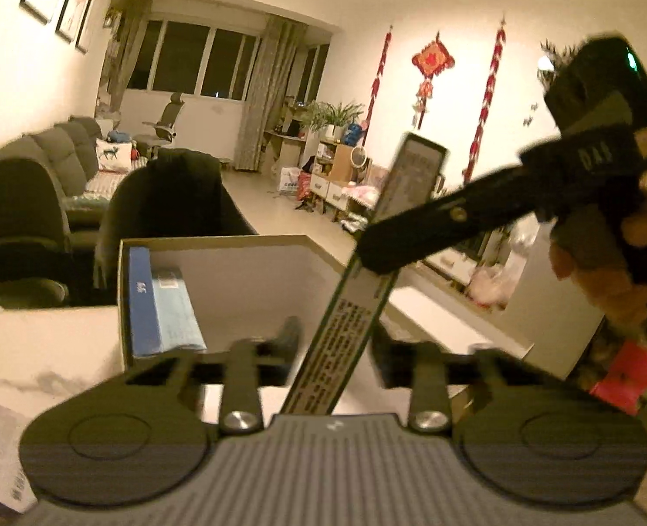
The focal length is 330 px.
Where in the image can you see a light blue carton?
(177,312)

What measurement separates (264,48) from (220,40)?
0.633m

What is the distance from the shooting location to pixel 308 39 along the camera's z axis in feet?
12.015

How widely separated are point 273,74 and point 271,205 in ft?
6.530

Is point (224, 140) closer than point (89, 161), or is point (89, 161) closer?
point (89, 161)

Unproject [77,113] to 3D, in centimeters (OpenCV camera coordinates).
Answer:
(-226.2, -132.1, 207.8)

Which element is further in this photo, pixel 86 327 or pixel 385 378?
pixel 86 327

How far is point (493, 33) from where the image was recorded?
169.5 cm

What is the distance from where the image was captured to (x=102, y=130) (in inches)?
99.63

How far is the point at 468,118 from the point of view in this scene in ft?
6.705

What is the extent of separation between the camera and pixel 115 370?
0.250 m

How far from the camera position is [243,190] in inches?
148.07

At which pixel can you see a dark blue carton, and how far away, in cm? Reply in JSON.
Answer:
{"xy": [140, 303], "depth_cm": 20.4}

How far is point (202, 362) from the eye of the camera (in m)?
0.087

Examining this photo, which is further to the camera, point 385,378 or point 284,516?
point 385,378

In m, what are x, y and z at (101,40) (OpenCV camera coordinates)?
(-2.342, -2.252, 2.149)

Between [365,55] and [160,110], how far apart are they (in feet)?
8.637

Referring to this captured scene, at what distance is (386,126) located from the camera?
2739 millimetres

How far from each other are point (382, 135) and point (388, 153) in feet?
0.637
